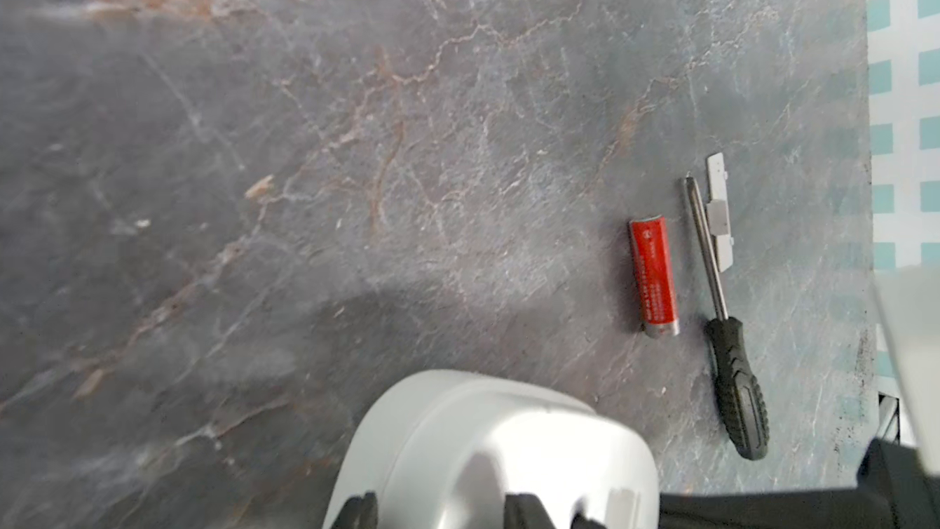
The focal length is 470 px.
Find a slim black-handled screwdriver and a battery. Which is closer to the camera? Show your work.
Slim black-handled screwdriver: at (739, 400), depth ≈ 23.9 cm
Battery: at (646, 230), depth ≈ 18.9 cm
Compare the depths: 18.9 < 23.9
Closer to the camera: battery
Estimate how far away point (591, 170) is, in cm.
18.1
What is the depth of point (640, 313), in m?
0.20
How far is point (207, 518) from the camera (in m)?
0.10
